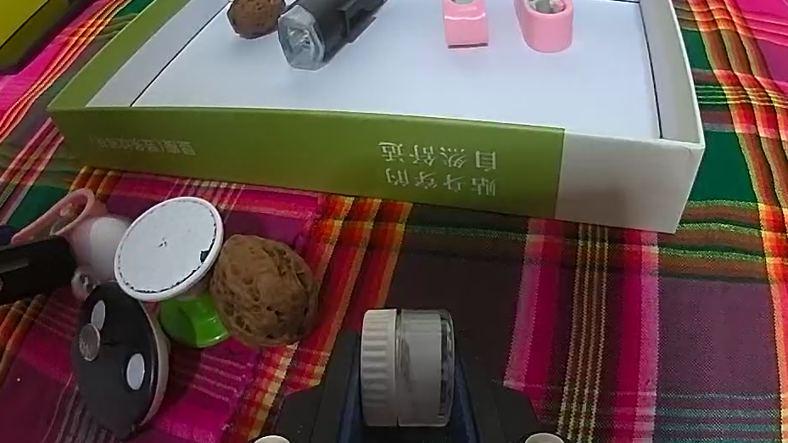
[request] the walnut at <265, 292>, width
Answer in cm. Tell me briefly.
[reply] The walnut at <265, 292> is roughly 2.7 centimeters across.
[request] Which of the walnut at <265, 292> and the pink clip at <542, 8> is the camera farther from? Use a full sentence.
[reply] When the walnut at <265, 292> and the pink clip at <542, 8> are compared by camera distance, the farther is the pink clip.
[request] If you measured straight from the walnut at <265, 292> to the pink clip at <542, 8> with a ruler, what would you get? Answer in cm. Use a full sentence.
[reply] A straight line from the walnut at <265, 292> to the pink clip at <542, 8> would be 16.9 centimeters long.
